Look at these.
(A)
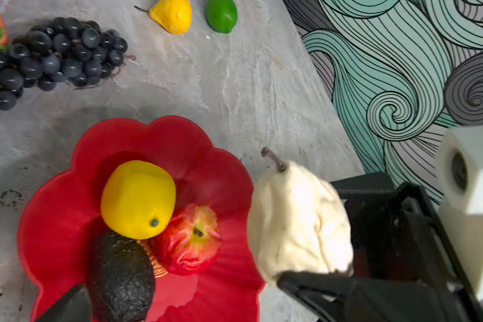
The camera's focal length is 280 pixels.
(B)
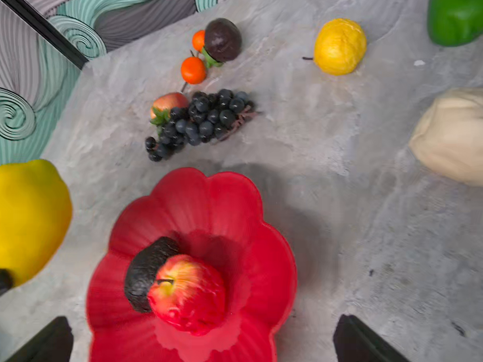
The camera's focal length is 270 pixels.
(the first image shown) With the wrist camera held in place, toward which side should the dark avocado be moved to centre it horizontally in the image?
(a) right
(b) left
(a) right
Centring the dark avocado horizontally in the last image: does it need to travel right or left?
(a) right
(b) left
(a) right
